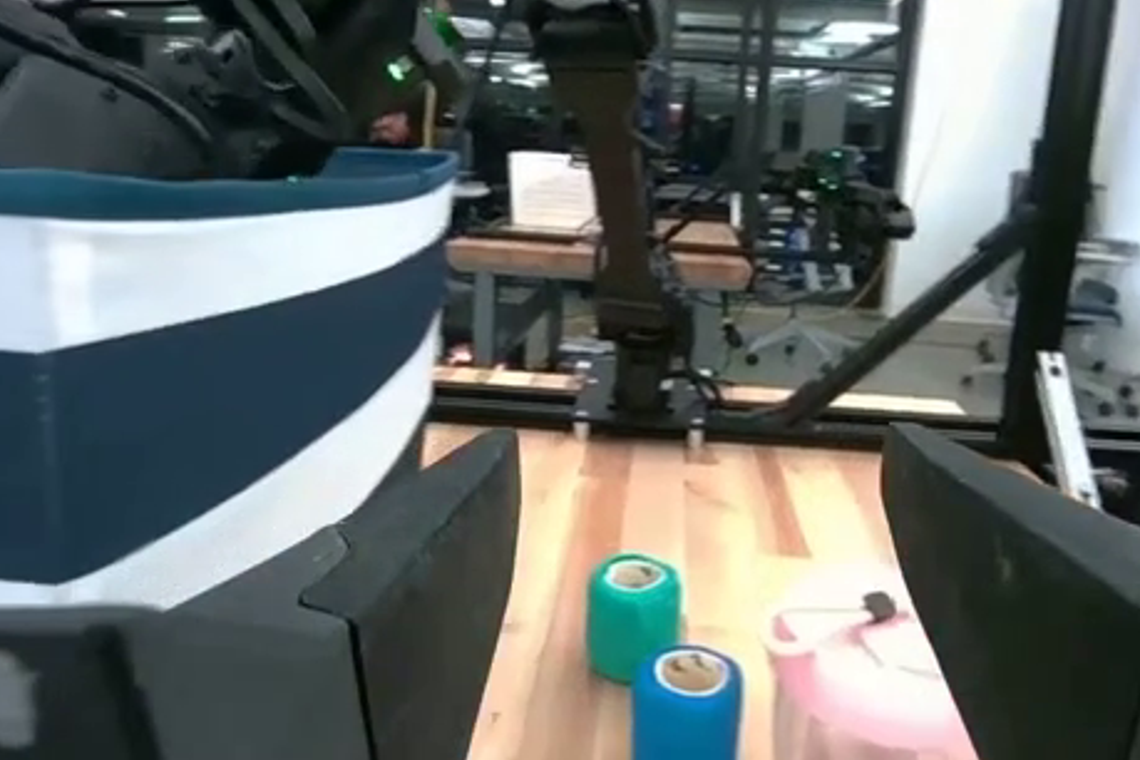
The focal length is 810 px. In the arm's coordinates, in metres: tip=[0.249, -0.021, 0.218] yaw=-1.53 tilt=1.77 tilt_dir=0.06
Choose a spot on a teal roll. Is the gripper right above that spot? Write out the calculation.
Teal roll: pixel (637, 607)
Where the gripper would land: below the image
Gap right in the image ~ -0.001 m
Gap up in the image ~ 0.280 m
Image right, in the arm's axes = (cos(yaw), sin(yaw)) = (cos(-1.53), sin(-1.53)) = (0.041, -0.999)
Image up, in the arm's axes = (-sin(yaw), cos(yaw)) = (0.999, 0.041)
Move = gap right * image right + gap up * image up = -0.001 * (0.041, -0.999) + 0.280 * (0.999, 0.041) = (0.280, 0.012) m
New position = tip + move = (0.249, -0.021) + (0.280, 0.012) = (0.529, -0.009) m
Distance to move = sqrt(0.280**2 + 0.012**2) = 0.280 m
Lined up (within 0.02 m)? 0.280 >= 0.02, so no
